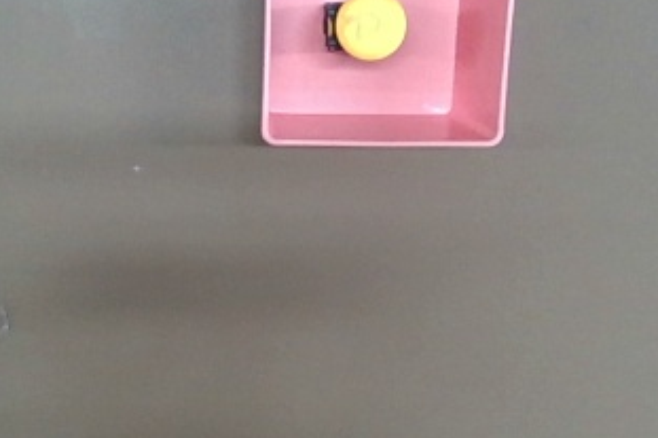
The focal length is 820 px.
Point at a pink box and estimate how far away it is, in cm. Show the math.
Pixel: (481, 56)
Opposite edges: (262, 48), (507, 55)
Apparent size = √((507 - 262)² + (55 - 48)²) = 245 px
Real size ≈ 15.2 cm
Depth = focal length · real size / apparent size = 820 · 15.2 / 245 = 50.9 cm
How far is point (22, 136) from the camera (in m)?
0.538
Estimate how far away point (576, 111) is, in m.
0.560
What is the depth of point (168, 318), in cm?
57.0
